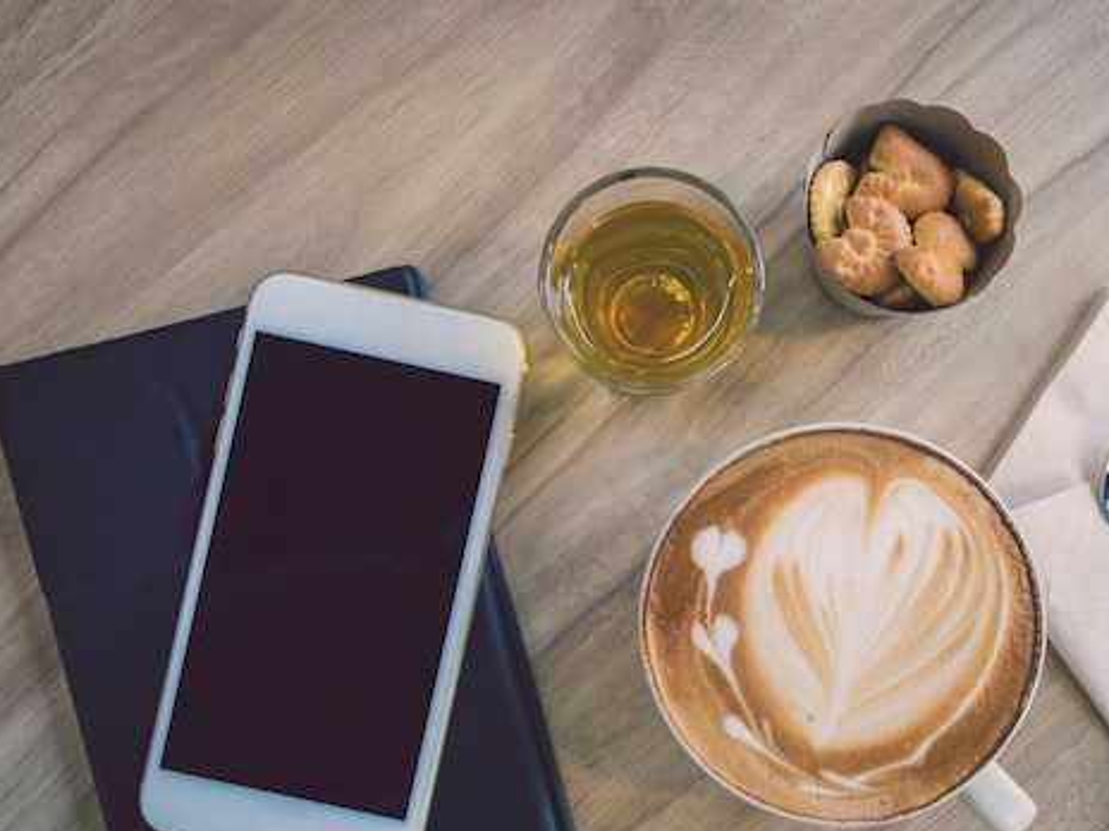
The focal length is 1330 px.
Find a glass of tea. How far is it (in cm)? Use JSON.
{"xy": [651, 280], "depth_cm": 39.4}
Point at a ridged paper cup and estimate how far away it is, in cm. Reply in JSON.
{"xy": [952, 154], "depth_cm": 36.8}
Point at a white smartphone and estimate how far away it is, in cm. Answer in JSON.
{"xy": [333, 576], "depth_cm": 36.8}
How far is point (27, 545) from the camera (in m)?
0.39
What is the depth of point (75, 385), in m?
0.38
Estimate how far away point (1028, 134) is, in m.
0.39
